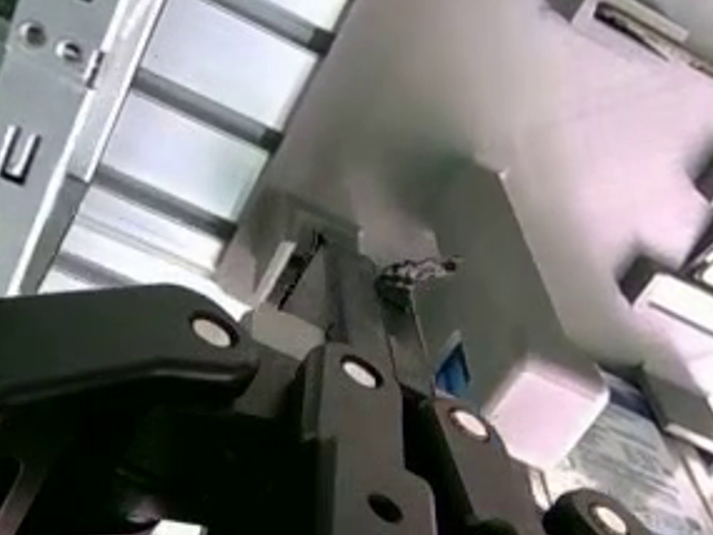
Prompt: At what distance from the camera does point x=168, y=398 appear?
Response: 10.6 centimeters

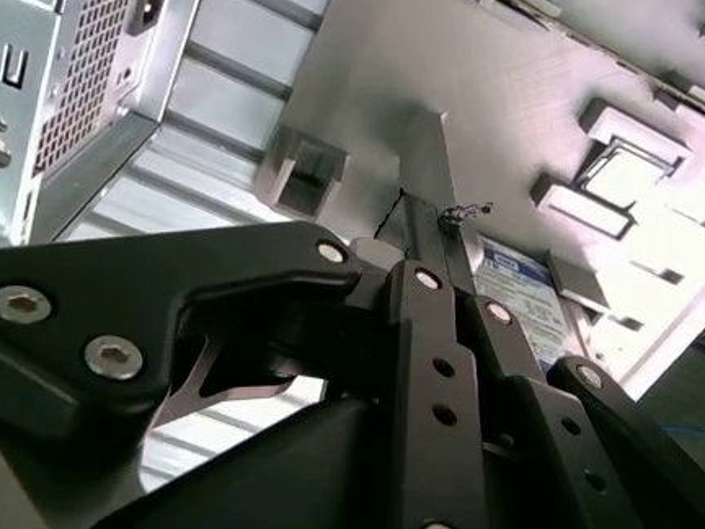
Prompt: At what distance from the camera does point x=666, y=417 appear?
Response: 147.9 centimeters

